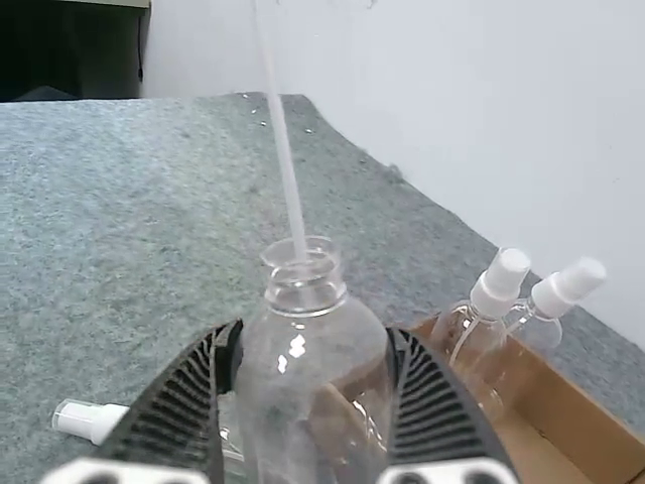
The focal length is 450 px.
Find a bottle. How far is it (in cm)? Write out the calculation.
Position in the image: (314, 387)
Endpoints: (241, 362), (388, 358)
Apparent size = √((388 − 241)² + (362 − 358)²) = 147 px
Actual size ≈ 3.8 cm
Depth = focal length × actual size ÷ apparent size = 450 × 3.8 ÷ 147 = 11.6 cm
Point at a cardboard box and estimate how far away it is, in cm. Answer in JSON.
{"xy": [560, 438], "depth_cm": 31.7}
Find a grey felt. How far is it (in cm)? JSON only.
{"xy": [142, 206], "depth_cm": 43.5}
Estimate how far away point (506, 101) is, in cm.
48.1
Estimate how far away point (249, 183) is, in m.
0.519
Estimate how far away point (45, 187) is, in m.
0.415
